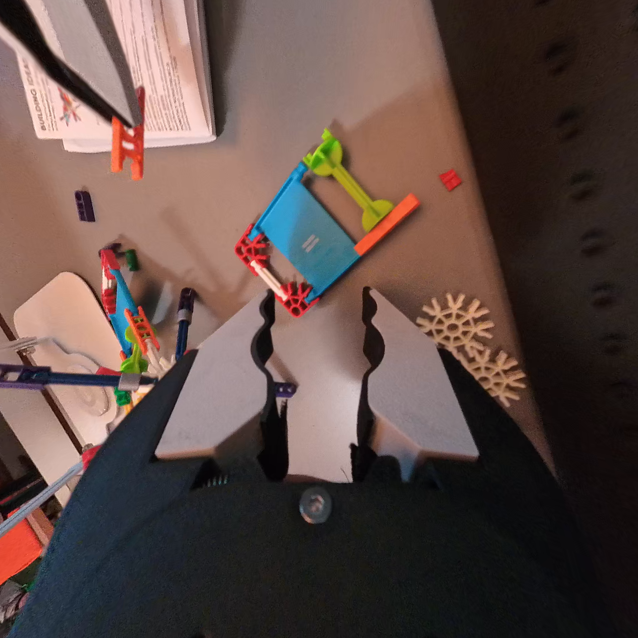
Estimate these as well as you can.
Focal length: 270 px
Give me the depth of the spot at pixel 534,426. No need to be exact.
15 centimeters
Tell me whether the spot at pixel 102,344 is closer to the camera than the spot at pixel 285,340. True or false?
false
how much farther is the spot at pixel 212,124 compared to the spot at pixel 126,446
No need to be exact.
9 centimeters
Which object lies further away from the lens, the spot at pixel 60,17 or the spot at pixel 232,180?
the spot at pixel 232,180
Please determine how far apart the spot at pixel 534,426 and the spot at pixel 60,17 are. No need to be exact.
26 centimeters
